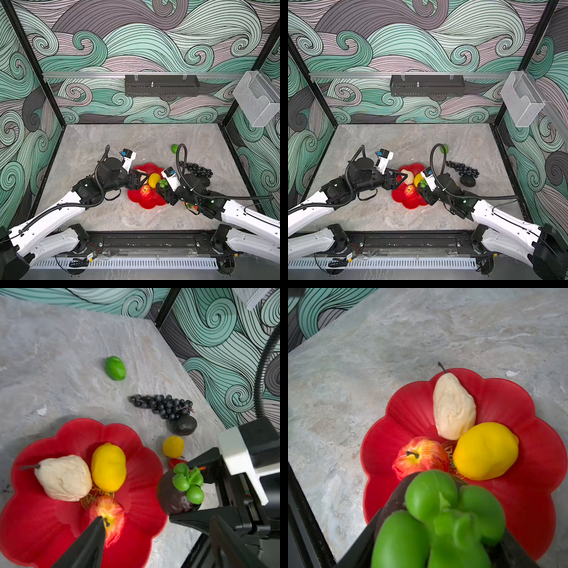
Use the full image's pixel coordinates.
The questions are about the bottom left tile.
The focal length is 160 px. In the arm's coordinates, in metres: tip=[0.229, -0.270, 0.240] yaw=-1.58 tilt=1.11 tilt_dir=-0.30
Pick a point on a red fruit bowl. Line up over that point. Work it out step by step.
Red fruit bowl: pixel (33, 530)
Where the gripper would land: (86, 534)
Error right in the image: about -0.074 m
Error up in the image: about 0.004 m
Image right, in the arm's axes = (cos(yaw), sin(yaw)) = (cos(-1.58), sin(-1.58)) = (-0.009, -1.000)
Image up, in the arm's axes = (-sin(yaw), cos(yaw)) = (1.000, -0.009)
Move = error right * image right + error up * image up = -0.074 * (-0.009, -1.000) + 0.004 * (1.000, -0.009) = (0.005, 0.074) m
Target = tip + move = (0.229, -0.270) + (0.005, 0.074) = (0.234, -0.196) m
Distance to move = sqrt(0.005^2 + 0.074^2) = 0.074 m
Lined up before the move (within 0.02 m)? 0.074 >= 0.02, so no
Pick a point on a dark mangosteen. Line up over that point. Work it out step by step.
Dark mangosteen: pixel (173, 496)
Where the gripper would land: (86, 534)
Error right in the image: about 0.063 m
Error up in the image: about 0.033 m
Image right, in the arm's axes = (cos(yaw), sin(yaw)) = (cos(-1.58), sin(-1.58)) = (-0.009, -1.000)
Image up, in the arm's axes = (-sin(yaw), cos(yaw)) = (1.000, -0.009)
Move = error right * image right + error up * image up = 0.063 * (-0.009, -1.000) + 0.033 * (1.000, -0.009) = (0.032, -0.063) m
Target = tip + move = (0.229, -0.270) + (0.032, -0.063) = (0.261, -0.333) m
Distance to move = sqrt(0.032^2 + (-0.063)^2) = 0.071 m
Lined up before the move (within 0.02 m)? 0.071 >= 0.02, so no
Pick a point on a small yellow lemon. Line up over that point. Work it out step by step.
Small yellow lemon: pixel (173, 446)
Where the gripper would land: (86, 534)
Error right in the image: about 0.158 m
Error up in the image: about 0.173 m
Image right, in the arm's axes = (cos(yaw), sin(yaw)) = (cos(-1.58), sin(-1.58)) = (-0.009, -1.000)
Image up, in the arm's axes = (-sin(yaw), cos(yaw)) = (1.000, -0.009)
Move = error right * image right + error up * image up = 0.158 * (-0.009, -1.000) + 0.173 * (1.000, -0.009) = (0.172, -0.160) m
Target = tip + move = (0.229, -0.270) + (0.172, -0.160) = (0.401, -0.430) m
Distance to move = sqrt(0.172^2 + (-0.160)^2) = 0.235 m
Lined up before the move (within 0.02 m)? 0.235 >= 0.02, so no
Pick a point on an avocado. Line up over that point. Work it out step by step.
Avocado: pixel (183, 425)
Where the gripper would land: (86, 534)
Error right in the image: about 0.196 m
Error up in the image: about 0.244 m
Image right, in the arm's axes = (cos(yaw), sin(yaw)) = (cos(-1.58), sin(-1.58)) = (-0.009, -1.000)
Image up, in the arm's axes = (-sin(yaw), cos(yaw)) = (1.000, -0.009)
Move = error right * image right + error up * image up = 0.196 * (-0.009, -1.000) + 0.244 * (1.000, -0.009) = (0.242, -0.198) m
Target = tip + move = (0.229, -0.270) + (0.242, -0.198) = (0.471, -0.468) m
Distance to move = sqrt(0.242^2 + (-0.198)^2) = 0.313 m
Lined up before the move (within 0.02 m)? 0.313 >= 0.02, so no
